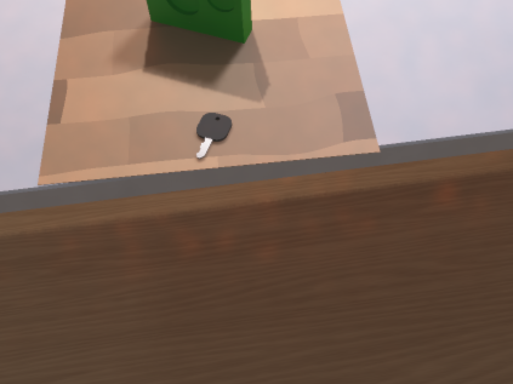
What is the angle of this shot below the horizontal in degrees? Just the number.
58

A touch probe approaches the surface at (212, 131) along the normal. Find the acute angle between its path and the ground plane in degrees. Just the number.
90

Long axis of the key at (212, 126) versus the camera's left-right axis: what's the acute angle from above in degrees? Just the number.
71

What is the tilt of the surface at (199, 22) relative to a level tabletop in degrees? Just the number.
90

